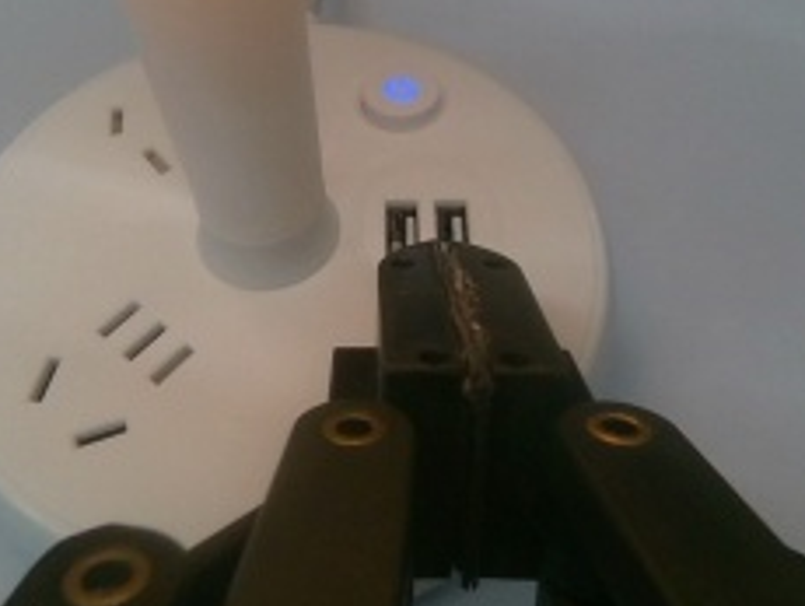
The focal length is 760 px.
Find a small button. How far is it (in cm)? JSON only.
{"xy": [400, 96], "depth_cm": 14.7}
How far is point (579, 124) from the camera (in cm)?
18.5
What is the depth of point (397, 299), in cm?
9.1
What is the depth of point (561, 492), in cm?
7.1
